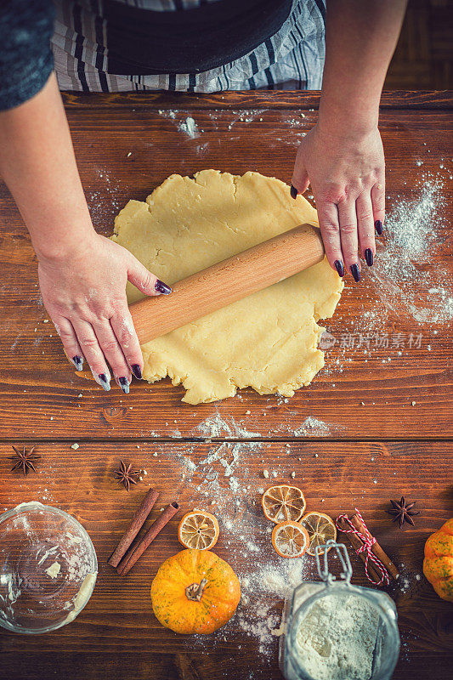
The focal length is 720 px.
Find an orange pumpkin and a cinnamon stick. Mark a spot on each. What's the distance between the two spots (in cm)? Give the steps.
Orange pumpkin: at (195, 592), depth ~ 75.4 cm
Cinnamon stick: at (133, 527), depth ~ 80.8 cm
Offset in the image plane ~ 8.9 cm
Depth offset = 80.8 - 75.4 = 5.4 cm
Distance = sqrt(offset in the image plane**2 + depth offset**2) = sqrt(8.9**2 + 5.4**2) = 10.4 cm
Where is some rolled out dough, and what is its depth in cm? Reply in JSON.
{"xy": [246, 323], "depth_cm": 84.4}
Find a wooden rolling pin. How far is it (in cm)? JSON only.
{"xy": [229, 282], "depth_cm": 79.9}
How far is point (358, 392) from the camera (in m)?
0.842
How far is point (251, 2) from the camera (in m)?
0.724
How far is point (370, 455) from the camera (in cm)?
83.1
